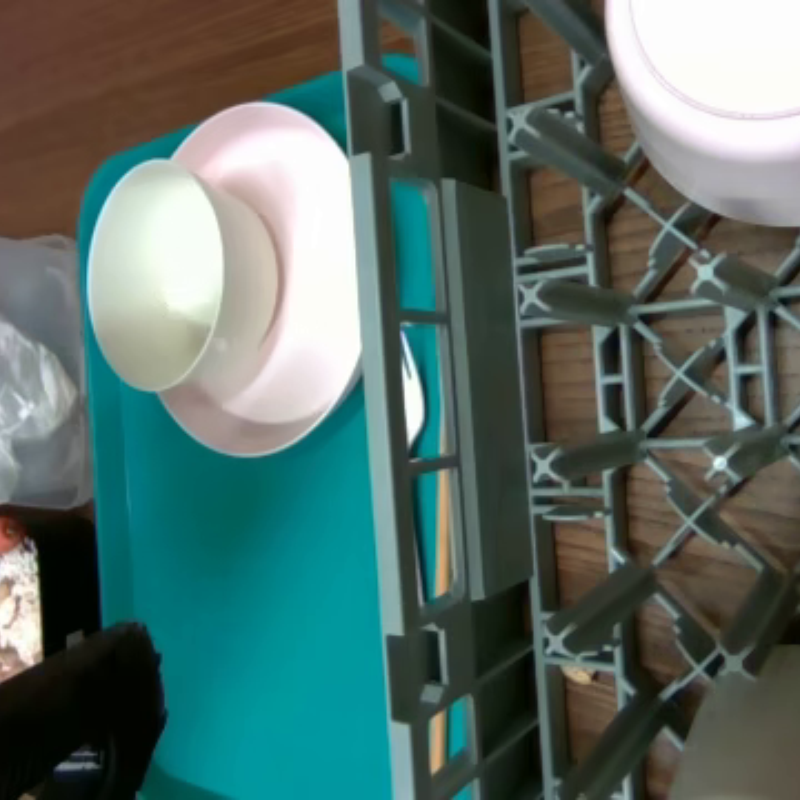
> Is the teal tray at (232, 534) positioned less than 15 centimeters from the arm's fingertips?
Nope
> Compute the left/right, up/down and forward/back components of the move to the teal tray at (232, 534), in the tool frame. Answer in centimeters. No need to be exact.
Left: 16 centimeters, down: 18 centimeters, forward: 28 centimeters
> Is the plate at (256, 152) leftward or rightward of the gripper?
Left
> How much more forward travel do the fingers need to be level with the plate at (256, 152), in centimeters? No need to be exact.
34 centimeters
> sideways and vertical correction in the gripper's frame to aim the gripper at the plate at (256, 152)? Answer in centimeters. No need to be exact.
Left: 13 centimeters, up: 3 centimeters
